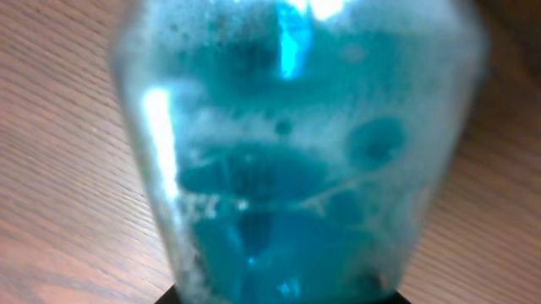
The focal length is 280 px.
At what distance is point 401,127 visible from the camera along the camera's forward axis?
9.7 cm

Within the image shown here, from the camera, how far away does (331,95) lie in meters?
0.094

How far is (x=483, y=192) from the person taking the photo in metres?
0.102

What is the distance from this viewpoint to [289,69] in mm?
92

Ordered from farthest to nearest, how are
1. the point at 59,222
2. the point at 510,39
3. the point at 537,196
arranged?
1. the point at 59,222
2. the point at 537,196
3. the point at 510,39

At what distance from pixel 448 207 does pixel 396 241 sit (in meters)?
0.026

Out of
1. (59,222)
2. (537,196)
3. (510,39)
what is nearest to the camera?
(510,39)

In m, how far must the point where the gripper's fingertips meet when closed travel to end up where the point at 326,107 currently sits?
0.054

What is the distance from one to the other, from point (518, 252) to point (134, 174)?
0.165 meters

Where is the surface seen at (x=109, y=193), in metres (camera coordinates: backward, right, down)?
(-0.127, -0.074, 0.020)

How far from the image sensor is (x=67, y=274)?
158mm

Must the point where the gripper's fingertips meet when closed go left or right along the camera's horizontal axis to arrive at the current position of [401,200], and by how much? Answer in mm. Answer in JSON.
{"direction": "right", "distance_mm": 54}

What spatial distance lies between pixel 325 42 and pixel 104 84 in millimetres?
82

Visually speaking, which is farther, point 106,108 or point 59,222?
point 59,222

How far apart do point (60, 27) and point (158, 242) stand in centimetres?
10.0

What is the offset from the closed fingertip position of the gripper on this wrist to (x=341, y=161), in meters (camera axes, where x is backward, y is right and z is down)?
(-0.009, 0.028, -0.031)

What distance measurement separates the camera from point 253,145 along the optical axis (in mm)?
104

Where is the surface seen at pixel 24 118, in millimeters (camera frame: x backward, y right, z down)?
(-114, -102, -13)

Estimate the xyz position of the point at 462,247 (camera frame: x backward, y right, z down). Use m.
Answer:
(-0.114, 0.082, 0.041)

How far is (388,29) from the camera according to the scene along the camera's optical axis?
8.4cm

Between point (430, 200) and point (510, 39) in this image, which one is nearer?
point (510, 39)

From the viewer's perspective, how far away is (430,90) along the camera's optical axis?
91mm

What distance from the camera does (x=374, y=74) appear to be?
0.090 meters

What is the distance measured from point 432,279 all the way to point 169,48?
148 millimetres

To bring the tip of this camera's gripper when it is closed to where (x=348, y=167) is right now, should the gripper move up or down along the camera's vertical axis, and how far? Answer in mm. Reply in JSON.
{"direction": "up", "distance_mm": 28}

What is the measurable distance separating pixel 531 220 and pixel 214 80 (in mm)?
131
